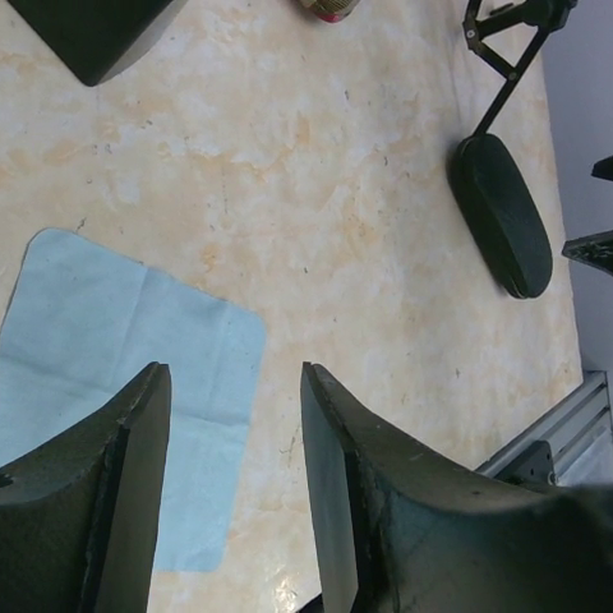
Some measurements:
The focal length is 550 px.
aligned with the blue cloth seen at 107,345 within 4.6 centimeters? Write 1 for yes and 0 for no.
0
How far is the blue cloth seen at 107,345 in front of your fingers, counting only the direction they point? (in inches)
roughly 2.5 inches
